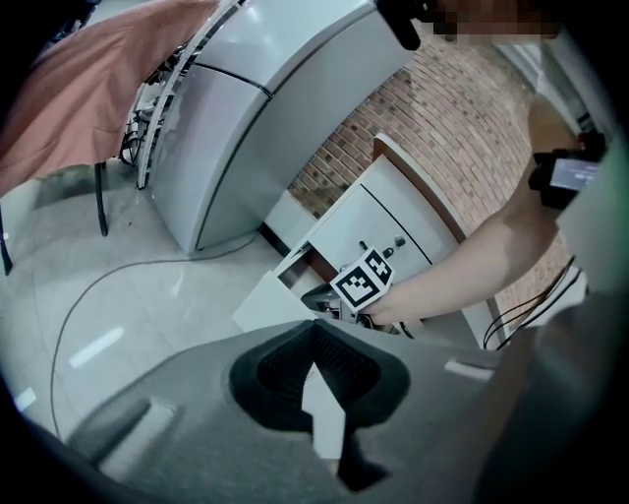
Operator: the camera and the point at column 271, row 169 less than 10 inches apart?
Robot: no
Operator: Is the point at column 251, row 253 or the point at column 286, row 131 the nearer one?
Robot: the point at column 286, row 131
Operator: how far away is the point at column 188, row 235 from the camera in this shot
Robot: 18.5 inches
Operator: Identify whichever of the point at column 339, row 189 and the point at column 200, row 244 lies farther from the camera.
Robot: the point at column 339, row 189
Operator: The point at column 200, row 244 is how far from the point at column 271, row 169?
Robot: 18.2 inches
